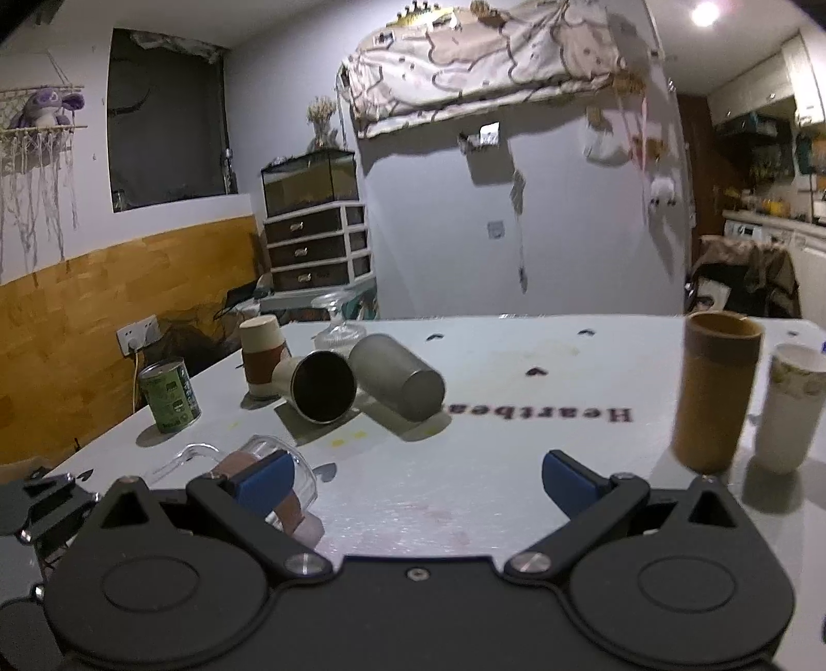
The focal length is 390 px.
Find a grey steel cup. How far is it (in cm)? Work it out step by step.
Pixel: (388, 371)
Edges: (379, 402), (414, 355)
Span in the image = √((414 - 379)² + (402 - 355)²) = 59 px
Real span ≈ 6.4 cm
Distance = focal length × real span / span in the image = 390 × 6.4 / 59 = 42.3 cm
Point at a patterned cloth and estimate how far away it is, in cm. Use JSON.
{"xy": [463, 64], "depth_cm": 97.4}
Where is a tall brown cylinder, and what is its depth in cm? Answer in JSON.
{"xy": [721, 348], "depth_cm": 21.3}
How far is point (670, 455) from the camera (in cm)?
27.5
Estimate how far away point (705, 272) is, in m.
0.983
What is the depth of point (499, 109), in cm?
102.4
